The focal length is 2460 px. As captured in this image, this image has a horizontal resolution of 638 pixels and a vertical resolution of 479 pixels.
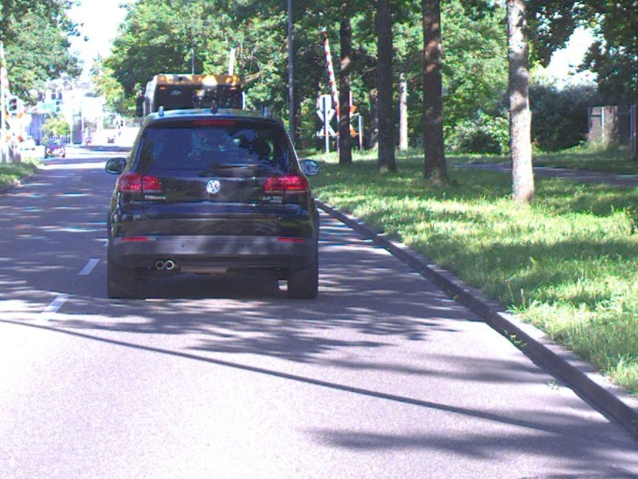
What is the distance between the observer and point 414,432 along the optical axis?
12349 millimetres

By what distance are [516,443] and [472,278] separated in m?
11.4

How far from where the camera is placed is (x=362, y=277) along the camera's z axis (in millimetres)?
24958

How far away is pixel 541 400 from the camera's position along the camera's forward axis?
13754 mm

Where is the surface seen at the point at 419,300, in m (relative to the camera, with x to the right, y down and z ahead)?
(0.88, 0.53, 21.60)

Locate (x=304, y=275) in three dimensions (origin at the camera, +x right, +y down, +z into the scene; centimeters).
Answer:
(-12, 31, 2106)

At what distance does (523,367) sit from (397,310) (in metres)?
4.55

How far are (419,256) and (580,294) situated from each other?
925 centimetres

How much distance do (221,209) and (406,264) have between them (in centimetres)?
688

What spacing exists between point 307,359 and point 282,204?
4.28 m

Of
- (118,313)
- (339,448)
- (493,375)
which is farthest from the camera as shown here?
(118,313)

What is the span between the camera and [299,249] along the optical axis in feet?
66.5

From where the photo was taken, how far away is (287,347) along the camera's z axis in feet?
56.2

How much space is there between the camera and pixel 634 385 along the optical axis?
13634 millimetres

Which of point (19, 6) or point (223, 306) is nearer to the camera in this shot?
point (223, 306)

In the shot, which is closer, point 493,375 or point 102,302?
point 493,375

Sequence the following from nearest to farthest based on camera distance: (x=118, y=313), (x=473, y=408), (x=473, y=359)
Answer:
(x=473, y=408) → (x=473, y=359) → (x=118, y=313)

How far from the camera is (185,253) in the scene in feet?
66.3

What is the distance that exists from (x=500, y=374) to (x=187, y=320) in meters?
4.55

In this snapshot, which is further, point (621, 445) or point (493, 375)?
point (493, 375)

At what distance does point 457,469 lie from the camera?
11.2m

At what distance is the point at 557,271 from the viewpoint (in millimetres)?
21503

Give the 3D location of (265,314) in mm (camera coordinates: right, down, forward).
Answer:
(-433, 603, 19932)
